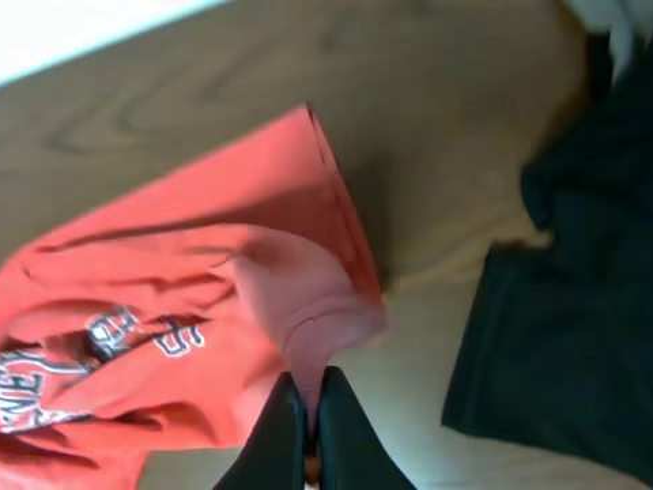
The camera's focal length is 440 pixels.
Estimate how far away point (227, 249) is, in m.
0.426
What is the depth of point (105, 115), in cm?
49.9
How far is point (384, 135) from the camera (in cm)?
41.4
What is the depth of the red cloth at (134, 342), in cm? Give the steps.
Physical span ≈ 26.2 cm
Endpoints: (86, 215), (175, 449)
Span in the image = √((175 − 86)² + (449 − 215)²) = 250 px
Depth = focal length × physical span ÷ span in the image = 440 × 26.2 ÷ 250 = 46.1 cm
